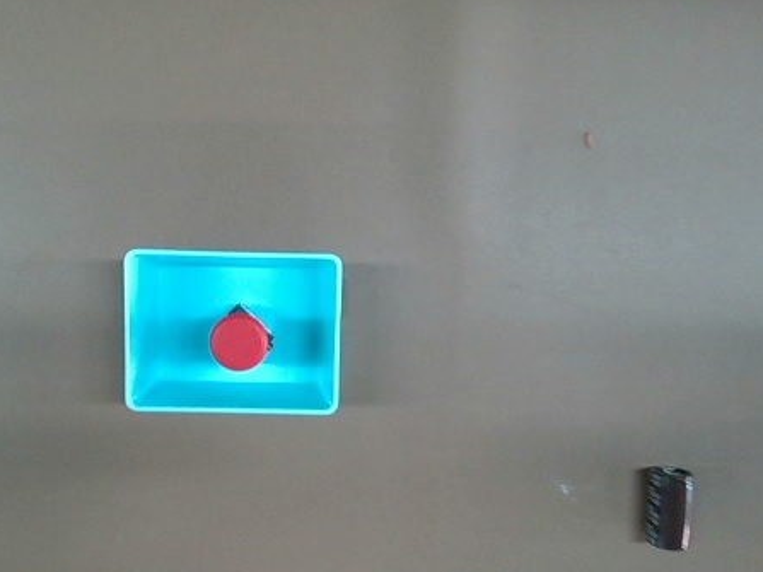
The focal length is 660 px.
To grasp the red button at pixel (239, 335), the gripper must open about 0.04 meters.
